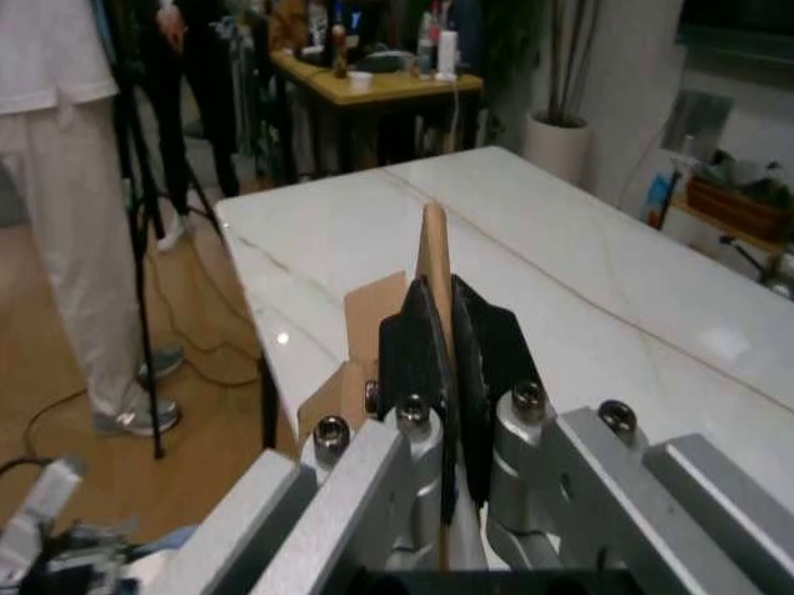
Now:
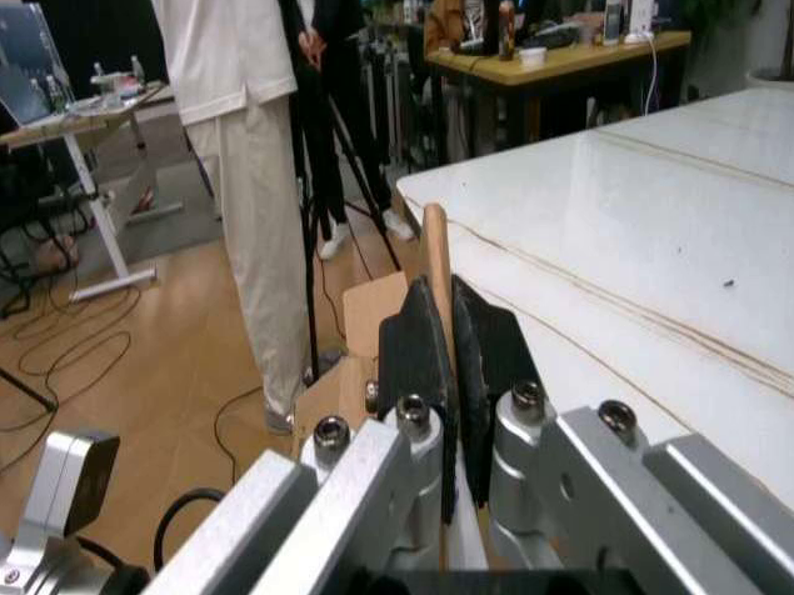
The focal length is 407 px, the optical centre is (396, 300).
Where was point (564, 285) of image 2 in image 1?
[324, 301]
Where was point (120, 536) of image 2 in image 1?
out of view
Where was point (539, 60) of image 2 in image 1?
[366, 85]
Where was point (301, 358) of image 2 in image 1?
[133, 356]
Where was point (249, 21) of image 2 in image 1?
[58, 22]
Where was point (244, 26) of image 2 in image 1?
[52, 26]
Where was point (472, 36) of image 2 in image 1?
[314, 42]
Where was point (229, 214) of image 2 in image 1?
[40, 214]
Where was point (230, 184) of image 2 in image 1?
[40, 183]
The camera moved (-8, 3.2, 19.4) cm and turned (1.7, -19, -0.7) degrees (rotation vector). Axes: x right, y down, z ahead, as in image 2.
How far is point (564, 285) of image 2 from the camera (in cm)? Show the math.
In image 1: (324, 301)
Lens distortion: small
Corrected for the turn = (324, 301) rotated by (-1.7, 19, 0.7) degrees = (460, 313)
Disparity in x = 460 - 564 = -104 px
Pixels from centre = 460 - 396 = 64 px
Depth = (focal length * move right - pixels from centre * move ahead) / disparity = (407 * (-8) - 64 * 19.4) / (-104) = (-3256 - 1241.6) / (-104) = -4497.6 / (-104) = 43.2 cm
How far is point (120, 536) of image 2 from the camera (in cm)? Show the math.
In image 1: out of view, so can't triangulate
Depth by eye: about 119.0 cm
